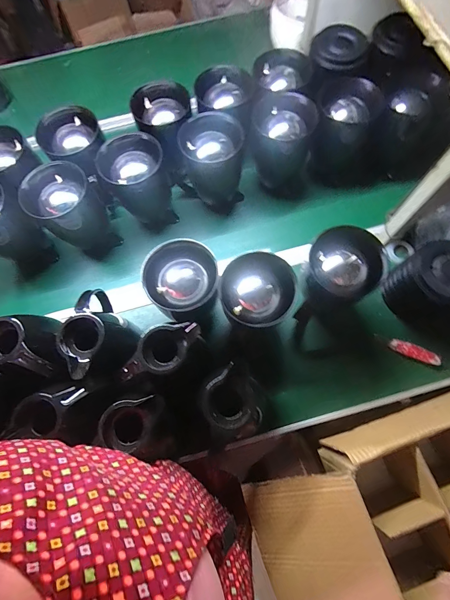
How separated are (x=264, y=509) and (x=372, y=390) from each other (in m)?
0.307

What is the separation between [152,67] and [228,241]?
64.2cm

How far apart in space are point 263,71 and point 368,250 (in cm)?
46.2

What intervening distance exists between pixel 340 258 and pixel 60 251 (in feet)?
1.992

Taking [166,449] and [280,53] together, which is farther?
[280,53]

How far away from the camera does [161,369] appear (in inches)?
18.00

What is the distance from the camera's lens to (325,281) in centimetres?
52.6

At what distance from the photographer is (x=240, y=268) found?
0.526 meters

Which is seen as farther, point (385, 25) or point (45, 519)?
point (385, 25)

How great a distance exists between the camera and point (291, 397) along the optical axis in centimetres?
61.2

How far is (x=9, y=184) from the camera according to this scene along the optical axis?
566 millimetres

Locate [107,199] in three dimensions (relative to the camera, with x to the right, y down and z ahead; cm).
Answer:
(-28.2, -24.1, 71.6)

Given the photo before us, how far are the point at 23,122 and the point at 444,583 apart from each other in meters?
1.330

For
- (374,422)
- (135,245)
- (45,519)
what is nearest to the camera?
(45,519)

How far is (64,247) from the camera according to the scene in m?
0.686

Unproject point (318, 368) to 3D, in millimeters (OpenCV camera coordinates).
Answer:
(196, 144, 628)

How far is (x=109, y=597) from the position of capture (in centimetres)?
18.3

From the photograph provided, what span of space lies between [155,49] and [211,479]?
125.3 cm

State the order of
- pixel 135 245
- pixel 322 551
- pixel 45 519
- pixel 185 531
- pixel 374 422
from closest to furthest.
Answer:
pixel 45 519, pixel 185 531, pixel 322 551, pixel 374 422, pixel 135 245

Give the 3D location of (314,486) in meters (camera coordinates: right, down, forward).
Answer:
(0.148, 0.309, 0.493)

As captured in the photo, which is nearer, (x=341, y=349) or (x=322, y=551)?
(x=322, y=551)

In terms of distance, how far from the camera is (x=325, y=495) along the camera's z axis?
0.481m

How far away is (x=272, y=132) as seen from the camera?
62.9 centimetres
